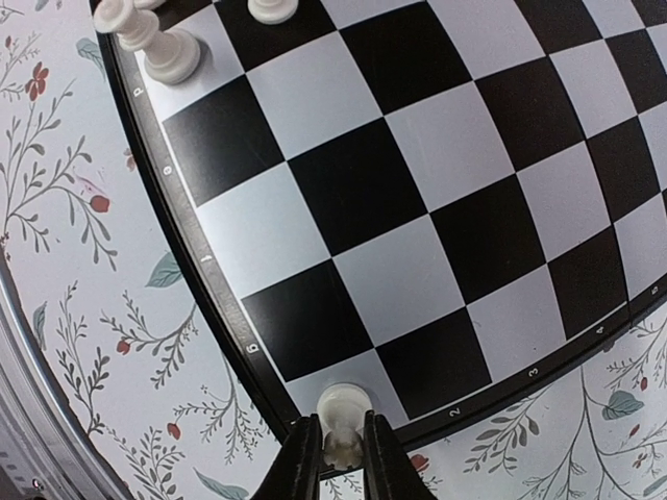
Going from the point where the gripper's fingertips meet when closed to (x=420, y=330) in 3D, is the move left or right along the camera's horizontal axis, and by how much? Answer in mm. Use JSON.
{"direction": "right", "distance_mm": 25}

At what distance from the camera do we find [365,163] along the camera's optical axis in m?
0.101

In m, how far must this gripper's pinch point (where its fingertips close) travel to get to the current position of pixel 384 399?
0.023

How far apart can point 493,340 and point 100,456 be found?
199 millimetres

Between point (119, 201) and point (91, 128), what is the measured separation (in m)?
0.036

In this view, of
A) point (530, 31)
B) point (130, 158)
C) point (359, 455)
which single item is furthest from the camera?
point (130, 158)

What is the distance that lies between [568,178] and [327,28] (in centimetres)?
9.1

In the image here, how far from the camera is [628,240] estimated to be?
10.0cm

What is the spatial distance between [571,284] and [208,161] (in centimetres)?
12.6

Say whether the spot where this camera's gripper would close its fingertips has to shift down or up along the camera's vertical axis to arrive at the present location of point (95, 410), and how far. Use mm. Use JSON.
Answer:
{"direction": "down", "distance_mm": 28}

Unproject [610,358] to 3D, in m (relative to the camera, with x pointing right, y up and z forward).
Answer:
(0.125, -0.051, 0.123)

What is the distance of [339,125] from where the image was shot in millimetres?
100

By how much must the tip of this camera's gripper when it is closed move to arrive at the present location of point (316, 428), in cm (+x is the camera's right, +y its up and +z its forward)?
(-0.6, 0.7, -1.2)

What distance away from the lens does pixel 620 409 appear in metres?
0.126

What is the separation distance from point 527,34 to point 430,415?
0.442 ft

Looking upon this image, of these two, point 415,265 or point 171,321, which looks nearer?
point 415,265

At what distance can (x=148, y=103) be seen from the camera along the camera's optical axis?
0.100 m

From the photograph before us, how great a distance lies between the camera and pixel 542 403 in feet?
0.414

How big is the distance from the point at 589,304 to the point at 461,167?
7.0 centimetres

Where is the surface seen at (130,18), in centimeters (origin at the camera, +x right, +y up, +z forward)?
(-4.9, 5.5, 6.3)

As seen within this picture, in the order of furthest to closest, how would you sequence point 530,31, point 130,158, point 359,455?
point 130,158 > point 530,31 > point 359,455

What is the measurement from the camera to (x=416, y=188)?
3.98 inches

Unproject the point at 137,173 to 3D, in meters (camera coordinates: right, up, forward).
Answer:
(-0.076, 0.029, 0.120)

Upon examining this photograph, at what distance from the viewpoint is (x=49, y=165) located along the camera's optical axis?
0.398 feet

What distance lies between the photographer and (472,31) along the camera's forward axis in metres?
0.094

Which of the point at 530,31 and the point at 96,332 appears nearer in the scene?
the point at 530,31

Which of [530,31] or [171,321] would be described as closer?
[530,31]
